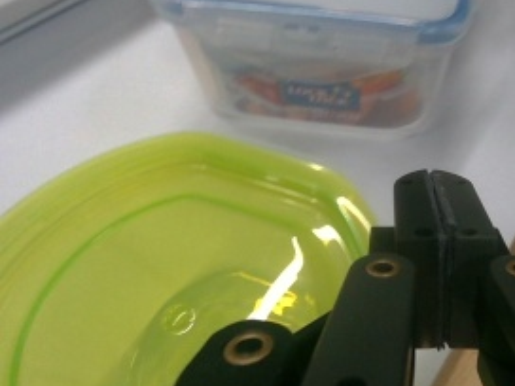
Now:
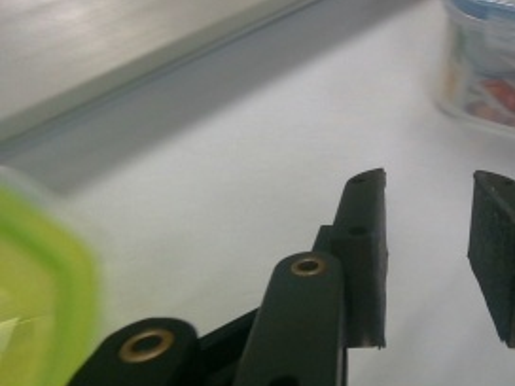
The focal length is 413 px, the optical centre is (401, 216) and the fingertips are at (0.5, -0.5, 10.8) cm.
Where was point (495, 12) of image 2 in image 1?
[189, 7]
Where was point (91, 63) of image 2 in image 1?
out of view
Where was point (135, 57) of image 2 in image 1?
out of view
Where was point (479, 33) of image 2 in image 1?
[195, 31]
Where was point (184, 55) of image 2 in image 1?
out of view
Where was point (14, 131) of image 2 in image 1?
out of view
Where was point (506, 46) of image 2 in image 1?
[225, 41]
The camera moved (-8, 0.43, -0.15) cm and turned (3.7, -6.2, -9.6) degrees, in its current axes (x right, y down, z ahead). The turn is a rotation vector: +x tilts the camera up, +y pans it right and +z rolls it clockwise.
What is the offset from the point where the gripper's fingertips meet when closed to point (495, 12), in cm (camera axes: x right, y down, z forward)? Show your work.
In image 1: (189, 7)
Lens distortion: small
With the camera's turn undone = (189, 7) rotated by (-3.7, 6.2, 9.6) degrees = (280, 21)
Parallax in x = 280 − 495 = -215 px
Pixels from centre = 280 − 401 = -121 px
Depth = (focal length × move right − pixels from centre × move ahead) ÷ parallax = (413 × (-8) − (-121) × (-0.15)) ÷ (-215) = (-3304 − 18.15) ÷ (-215) = -3322.15 ÷ (-215) = 15.5 cm
Right of the camera = (x − centre x) × depth ÷ focal length = (495 − 401) × 15.5 ÷ 413 = 3.5 cm
Down from the camera = (y − centre y) × depth ÷ focal length = (12 − 216) × 15.5 ÷ 413 = -7.7 cm
From the fingertips = (right, down, depth) − fingertips = (3.5, -7.7, 15.5) − (0.5, -0.5, 10.8) = (3.0, -7.2, 4.7) cm
Would closing now pinch that exact spot? no
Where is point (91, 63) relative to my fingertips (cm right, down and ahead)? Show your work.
In image 1: out of view, so can't triangulate
Estimated depth ≈ 19.2 cm
Right of the camera ≈ -14.6 cm
Down from the camera ≈ -7.2 cm
From the fingertips = (right, down, depth) − fingertips = (-14.6, -7.2, 19.2) − (0.5, -0.5, 10.8) = (-15.1, -6.7, 8.4) cm
Would closing now pinch that exact spot? no
